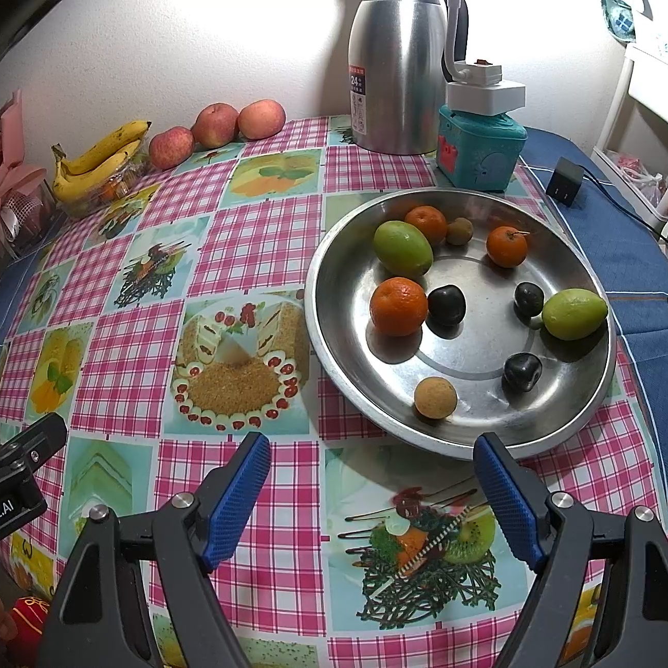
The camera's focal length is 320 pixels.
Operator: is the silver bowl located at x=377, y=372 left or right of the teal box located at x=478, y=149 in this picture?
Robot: left
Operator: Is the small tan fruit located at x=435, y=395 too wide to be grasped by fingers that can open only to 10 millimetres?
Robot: yep
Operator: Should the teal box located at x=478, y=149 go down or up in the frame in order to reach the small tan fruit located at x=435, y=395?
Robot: down
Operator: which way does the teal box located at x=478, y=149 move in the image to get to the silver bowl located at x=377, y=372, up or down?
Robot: down
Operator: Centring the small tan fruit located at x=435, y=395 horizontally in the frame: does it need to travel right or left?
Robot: left
